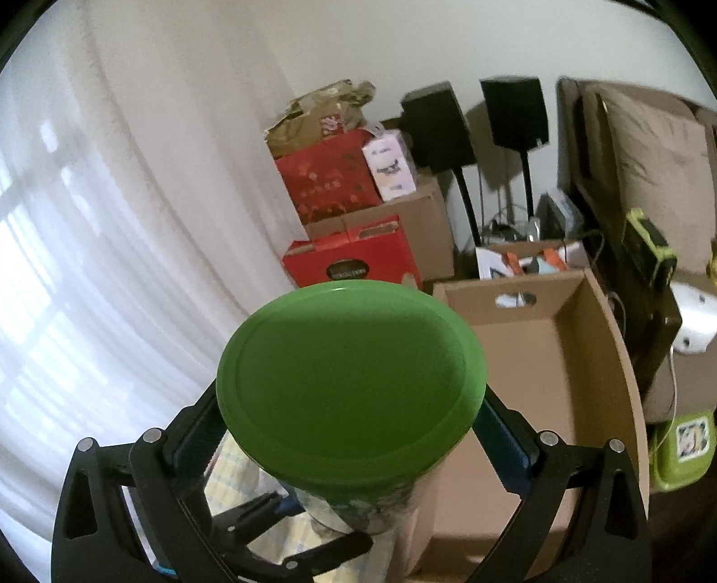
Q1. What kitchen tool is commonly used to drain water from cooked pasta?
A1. A colander

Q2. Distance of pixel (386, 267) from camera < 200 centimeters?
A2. Yes.

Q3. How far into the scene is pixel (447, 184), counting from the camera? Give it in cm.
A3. Approximately 94.3 centimeters.

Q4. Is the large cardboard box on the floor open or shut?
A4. Open

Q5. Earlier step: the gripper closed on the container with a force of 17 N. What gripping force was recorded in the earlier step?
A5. 17 N

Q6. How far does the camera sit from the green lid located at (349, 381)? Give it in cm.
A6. The green lid located at (349, 381) sits about 8.5 centimeters away.

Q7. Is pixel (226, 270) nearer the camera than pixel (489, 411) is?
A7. No.

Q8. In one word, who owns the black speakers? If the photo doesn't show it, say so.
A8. Unknown

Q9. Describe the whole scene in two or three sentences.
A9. A dark gripper holds a container by its round top in a room with sheer white curtains on the left. Behind it are a large open cardboard box, a pile of packages and two black speakers on stands. A cushioned seat with several items on and around it is on the right.

